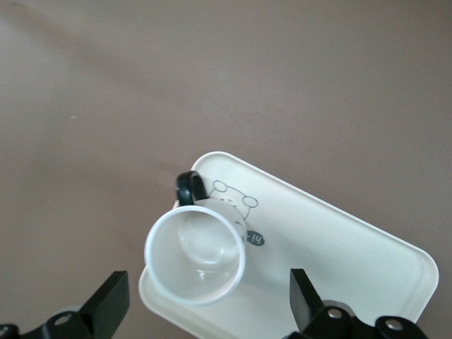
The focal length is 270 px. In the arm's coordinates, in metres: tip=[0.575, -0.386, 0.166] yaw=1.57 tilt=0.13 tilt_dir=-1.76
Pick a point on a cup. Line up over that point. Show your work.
Cup: at (196, 255)
Where the gripper would land: (232, 225)
Gap right in the picture: about -0.053 m
Gap up in the picture: about -0.053 m
Picture right, in the arm's axes = (cos(yaw), sin(yaw)) = (cos(1.57), sin(1.57)) = (0.001, 1.000)
Picture up, in the arm's axes = (-sin(yaw), cos(yaw)) = (-1.000, 0.001)
Move = gap right * picture right + gap up * picture up = -0.053 * (0.001, 1.000) + (-0.053) * (-1.000, 0.001) = (0.053, -0.053) m
New position = tip + move = (0.575, -0.386) + (0.053, -0.053) = (0.628, -0.439) m
Distance to move = sqrt(0.053^2 + (-0.053)^2) = 0.075 m
Already lined up (within 0.02 m)? 0.075 >= 0.02, so no
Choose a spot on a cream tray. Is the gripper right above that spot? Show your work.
Cream tray: at (339, 244)
Where the gripper would land: (232, 225)
Gap right in the picture: about 0.120 m
Gap up in the picture: about -0.035 m
Picture right, in the arm's axes = (cos(yaw), sin(yaw)) = (cos(1.57), sin(1.57)) = (0.001, 1.000)
Picture up, in the arm's axes = (-sin(yaw), cos(yaw)) = (-1.000, 0.001)
Move = gap right * picture right + gap up * picture up = 0.120 * (0.001, 1.000) + (-0.035) * (-1.000, 0.001) = (0.035, 0.120) m
New position = tip + move = (0.575, -0.386) + (0.035, 0.120) = (0.610, -0.266) m
Distance to move = sqrt(0.035^2 + 0.120^2) = 0.125 m
Lined up (within 0.02 m)? 0.125 >= 0.02, so no
